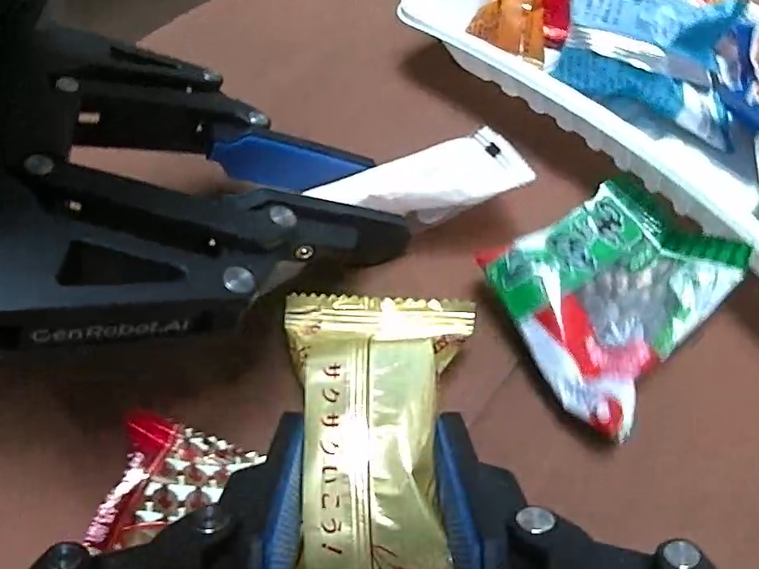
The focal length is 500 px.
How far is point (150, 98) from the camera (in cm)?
12.4
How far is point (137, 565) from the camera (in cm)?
6.7
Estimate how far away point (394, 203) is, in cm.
14.0
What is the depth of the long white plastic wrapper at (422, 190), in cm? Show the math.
Actual span ≈ 2.2 cm
Edges: (410, 156), (434, 224)
Apparent span = √((434 - 410)² + (224 - 156)²) = 72 px
Depth = focal length × actual span / apparent span = 500 × 2.2 / 72 = 15.3 cm
